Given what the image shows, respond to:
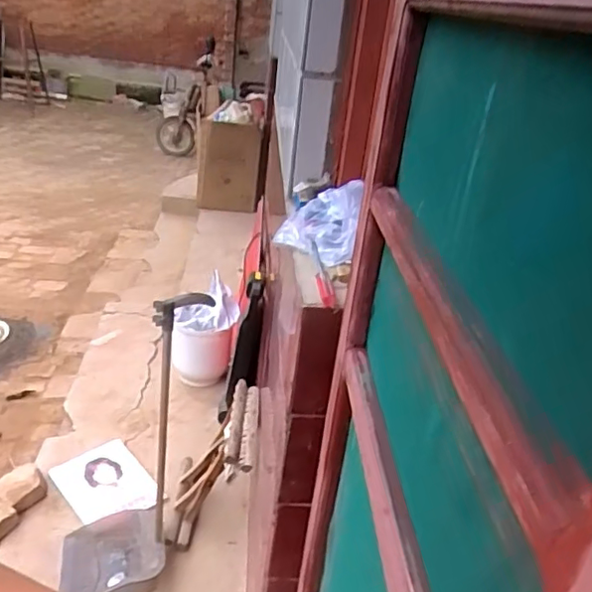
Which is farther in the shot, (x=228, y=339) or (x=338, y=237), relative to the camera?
(x=228, y=339)

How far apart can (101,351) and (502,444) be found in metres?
2.464

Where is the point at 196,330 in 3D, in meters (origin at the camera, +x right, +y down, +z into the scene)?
(-0.379, 0.130, 2.222)

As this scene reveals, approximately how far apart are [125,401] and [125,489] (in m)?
0.419

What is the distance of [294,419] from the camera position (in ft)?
3.153

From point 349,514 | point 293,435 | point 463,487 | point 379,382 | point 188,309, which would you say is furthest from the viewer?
point 188,309

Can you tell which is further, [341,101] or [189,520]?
[189,520]

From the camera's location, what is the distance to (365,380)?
0.705m

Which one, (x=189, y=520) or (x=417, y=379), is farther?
(x=189, y=520)

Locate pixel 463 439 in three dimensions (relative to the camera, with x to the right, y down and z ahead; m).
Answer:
(0.194, 0.166, 0.677)

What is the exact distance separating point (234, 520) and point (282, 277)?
2.544ft

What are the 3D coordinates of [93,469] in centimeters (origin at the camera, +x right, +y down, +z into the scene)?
(-65.1, 55.8, 188.4)

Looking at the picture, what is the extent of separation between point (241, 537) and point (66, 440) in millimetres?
785

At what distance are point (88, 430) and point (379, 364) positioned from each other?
1680 mm

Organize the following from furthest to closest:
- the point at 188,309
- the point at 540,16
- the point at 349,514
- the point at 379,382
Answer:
the point at 188,309, the point at 349,514, the point at 379,382, the point at 540,16

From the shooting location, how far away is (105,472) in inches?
73.88

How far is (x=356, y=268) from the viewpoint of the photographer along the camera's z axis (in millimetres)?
742

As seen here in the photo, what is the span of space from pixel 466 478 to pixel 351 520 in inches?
10.62

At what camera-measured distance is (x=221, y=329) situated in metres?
2.200

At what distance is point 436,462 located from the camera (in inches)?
27.14

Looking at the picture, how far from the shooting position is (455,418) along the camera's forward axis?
0.684m

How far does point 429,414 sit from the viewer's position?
70.3cm

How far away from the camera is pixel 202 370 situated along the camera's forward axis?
2.354 meters
